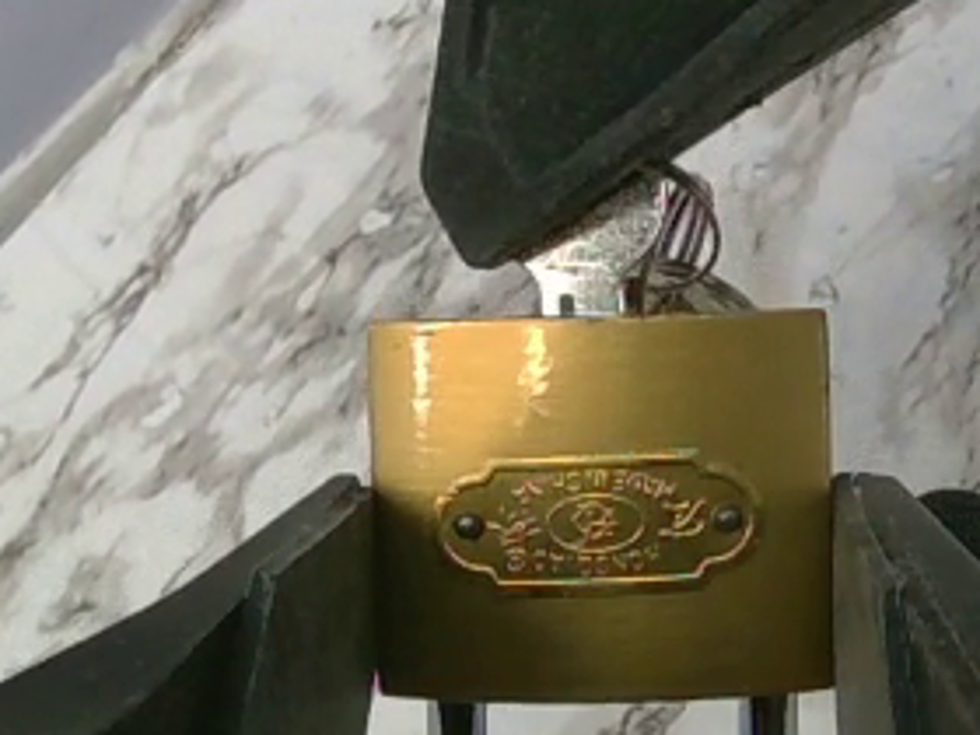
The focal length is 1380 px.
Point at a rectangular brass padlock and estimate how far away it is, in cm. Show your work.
Location: (603, 491)
Opposite edges: (596, 320), (608, 702)
Apparent span = sqrt((608 - 596)^2 + (702 - 320)^2) = 382 px
Real span ≈ 3.8 cm
Depth = focal length * real span / apparent span = 1380 * 3.8 / 382 = 13.7 cm
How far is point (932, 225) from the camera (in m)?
0.332
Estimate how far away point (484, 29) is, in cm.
13.8
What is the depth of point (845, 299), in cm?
33.3
